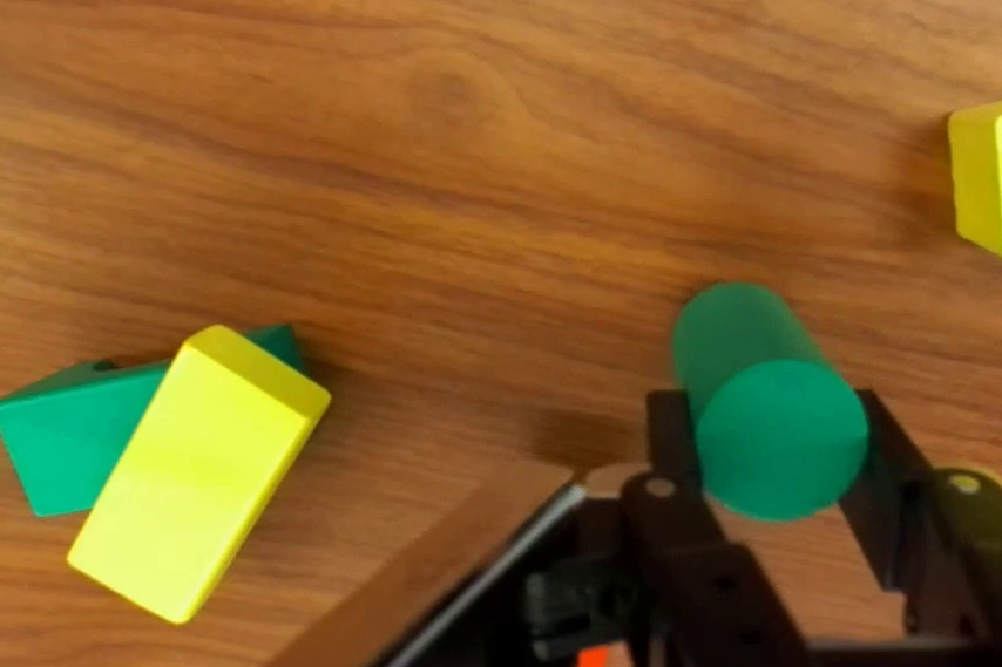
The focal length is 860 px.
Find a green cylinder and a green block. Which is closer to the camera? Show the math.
Green cylinder: pixel (776, 409), depth ≈ 14.8 cm
Green block: pixel (67, 419), depth ≈ 19.2 cm
Compare the depths: 14.8 < 19.2
Closer: green cylinder
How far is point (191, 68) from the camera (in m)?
0.197
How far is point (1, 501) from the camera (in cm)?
23.3
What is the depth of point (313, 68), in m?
0.196
